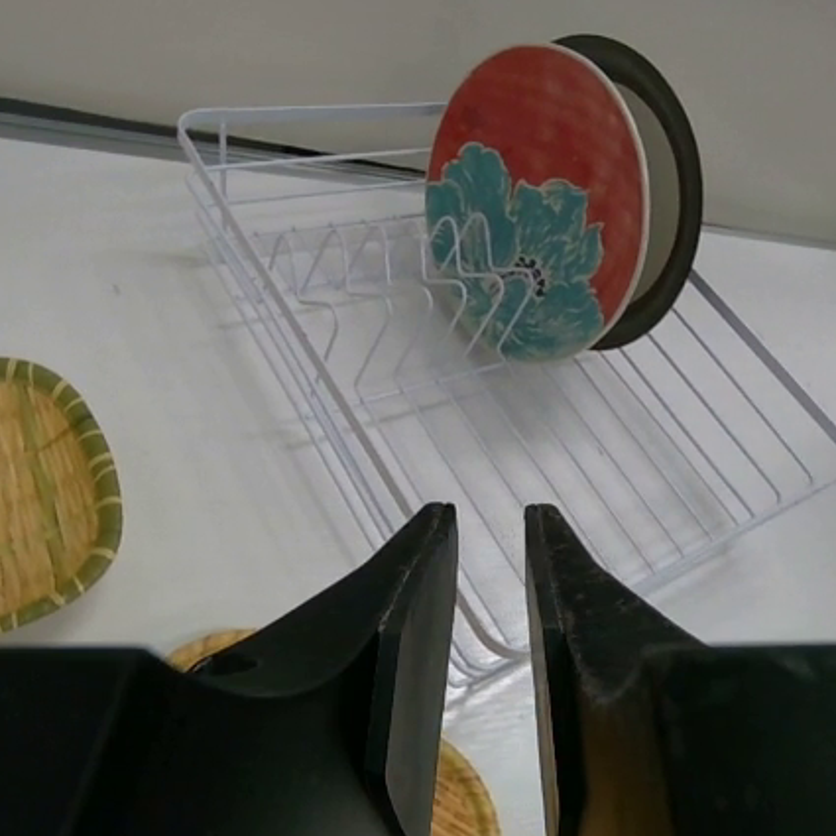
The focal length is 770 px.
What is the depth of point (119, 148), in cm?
60.6
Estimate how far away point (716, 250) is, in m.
0.830
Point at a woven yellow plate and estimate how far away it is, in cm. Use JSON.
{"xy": [2, 500], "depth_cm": 40.2}
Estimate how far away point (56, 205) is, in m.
0.550
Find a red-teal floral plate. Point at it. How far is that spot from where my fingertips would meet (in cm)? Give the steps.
Where the fingertips would meet: at (486, 516), depth ≈ 14.9 cm
Red-teal floral plate: at (536, 203), depth ≈ 51.9 cm
Forward = object depth − fingertip depth = 51.9 − 14.9 = 37.0 cm
Right of the fingertips ≈ 1.9 cm
Down from the fingertips ≈ -17.1 cm
Total distance = √(forward² + right² + down²) = √(37.0² + 1.9² + (-17.1)²) = 40.8 cm
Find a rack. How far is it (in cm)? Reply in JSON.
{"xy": [675, 439], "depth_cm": 62.4}
